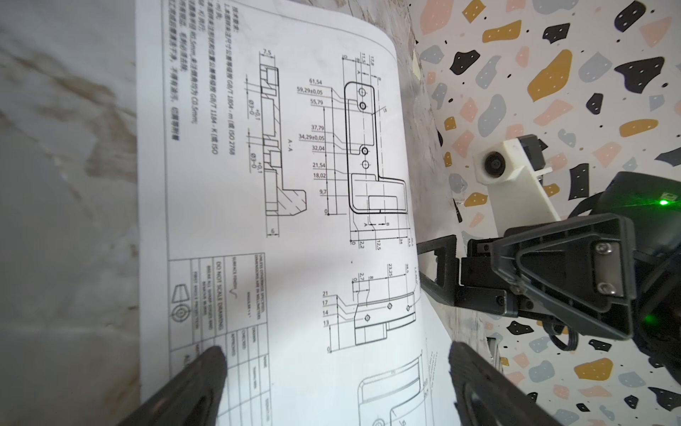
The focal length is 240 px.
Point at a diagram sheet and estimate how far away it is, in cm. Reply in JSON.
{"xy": [280, 268], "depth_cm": 11.9}
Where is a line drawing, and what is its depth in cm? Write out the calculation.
Location: (381, 309)
Endpoints: (357, 275), (377, 341)
Span in the image = √((377 - 357)² + (341 - 275)²) = 69 px
Real span ≈ 4.1 cm
Distance from the camera = focal length × real span / span in the image = 240 × 4.1 / 69 = 14.3 cm
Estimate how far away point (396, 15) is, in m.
0.32
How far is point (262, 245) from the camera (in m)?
0.12
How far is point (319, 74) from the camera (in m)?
0.15
